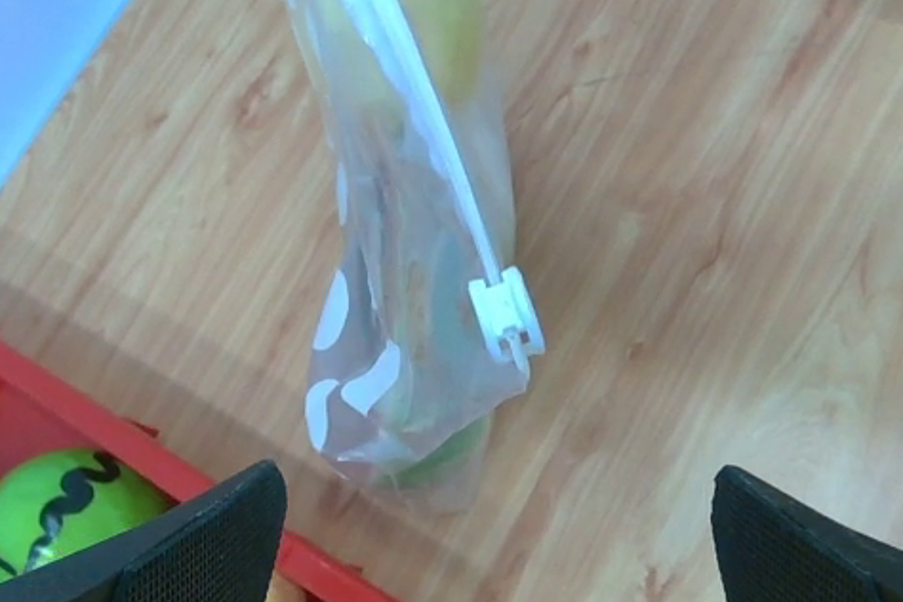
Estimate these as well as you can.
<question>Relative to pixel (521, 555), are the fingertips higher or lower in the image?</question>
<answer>Higher.</answer>
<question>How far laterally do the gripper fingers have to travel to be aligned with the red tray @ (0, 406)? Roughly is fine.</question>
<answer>30 centimetres left.</answer>
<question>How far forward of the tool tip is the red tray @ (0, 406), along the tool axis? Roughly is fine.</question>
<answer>20 centimetres.</answer>
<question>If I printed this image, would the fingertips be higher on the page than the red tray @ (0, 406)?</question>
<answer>No.</answer>
